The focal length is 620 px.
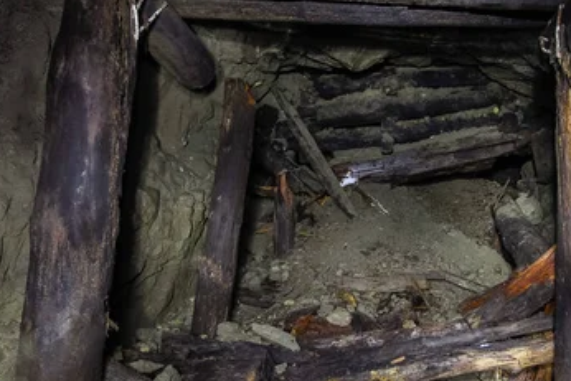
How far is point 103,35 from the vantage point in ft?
10.0

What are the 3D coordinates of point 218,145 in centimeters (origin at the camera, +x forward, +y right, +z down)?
(465, -48, -32)

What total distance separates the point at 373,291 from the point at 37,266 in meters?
2.48

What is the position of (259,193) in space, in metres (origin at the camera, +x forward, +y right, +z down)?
(6.05, -0.23, 0.04)

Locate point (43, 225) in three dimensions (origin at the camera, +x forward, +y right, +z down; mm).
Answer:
(2884, -1055, 160)

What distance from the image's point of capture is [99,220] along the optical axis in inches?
116

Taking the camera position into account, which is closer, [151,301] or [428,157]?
[151,301]

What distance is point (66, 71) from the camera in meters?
3.02

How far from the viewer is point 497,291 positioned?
3.67 meters

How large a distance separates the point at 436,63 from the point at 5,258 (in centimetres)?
389

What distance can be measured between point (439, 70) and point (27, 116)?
3.59 metres

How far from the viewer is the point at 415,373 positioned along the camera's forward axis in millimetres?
3208

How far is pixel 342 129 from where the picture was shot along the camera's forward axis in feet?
19.8

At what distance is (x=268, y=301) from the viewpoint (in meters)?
4.79

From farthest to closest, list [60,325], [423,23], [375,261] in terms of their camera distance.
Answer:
[375,261] → [423,23] → [60,325]

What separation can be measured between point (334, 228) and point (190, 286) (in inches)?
57.5

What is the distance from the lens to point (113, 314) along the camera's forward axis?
3.99 metres

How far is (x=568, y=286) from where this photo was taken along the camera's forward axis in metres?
2.90

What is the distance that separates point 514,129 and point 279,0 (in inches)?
117

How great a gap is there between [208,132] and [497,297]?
2.53 metres

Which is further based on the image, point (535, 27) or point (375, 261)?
point (375, 261)

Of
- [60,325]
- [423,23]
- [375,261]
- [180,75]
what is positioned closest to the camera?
[60,325]
